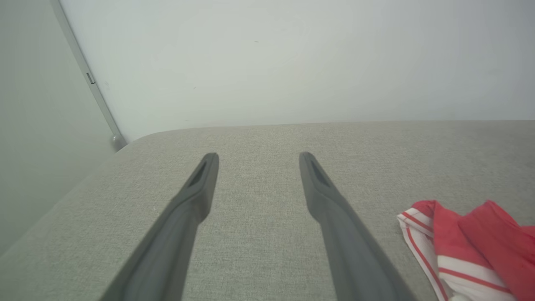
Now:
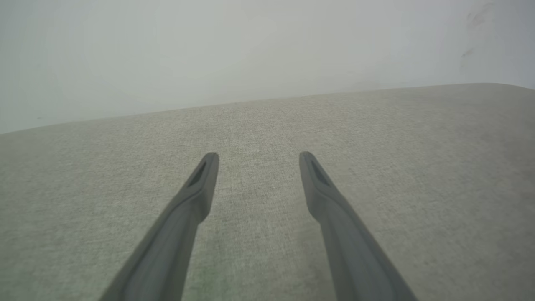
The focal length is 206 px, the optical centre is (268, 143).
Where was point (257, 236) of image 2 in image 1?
[362, 193]
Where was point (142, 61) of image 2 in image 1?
[261, 88]
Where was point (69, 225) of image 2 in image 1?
[266, 176]
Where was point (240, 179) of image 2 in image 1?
[348, 168]
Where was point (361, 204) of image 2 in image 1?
[421, 188]
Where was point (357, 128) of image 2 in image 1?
[425, 148]
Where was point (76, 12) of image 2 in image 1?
[227, 55]
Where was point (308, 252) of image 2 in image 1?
[389, 203]
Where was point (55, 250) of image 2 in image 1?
[265, 185]
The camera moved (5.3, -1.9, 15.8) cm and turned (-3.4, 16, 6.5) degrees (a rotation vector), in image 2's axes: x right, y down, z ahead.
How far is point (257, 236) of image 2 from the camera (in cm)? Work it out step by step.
Match in image 1: (362, 193)
Lens distortion: small
With the camera's turn undone = (362, 193) rotated by (3.4, -16, -6.5) degrees = (302, 170)
Parallax in y = 170 − 236 = -66 px
Pixels from centre = 170 − 143 = 27 px
Depth = (focal length × move down − pixels from centre × move ahead) / parallax = (206 × (-1.9) − 27 × 15.8) / (-66) = (-391.4 − 426.6) / (-66) = -818 / (-66) = 12.4 cm
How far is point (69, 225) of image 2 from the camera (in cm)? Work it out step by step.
Match in image 1: (266, 176)
Lens distortion: too large to triangulate
Depth ≈ 13.0 cm
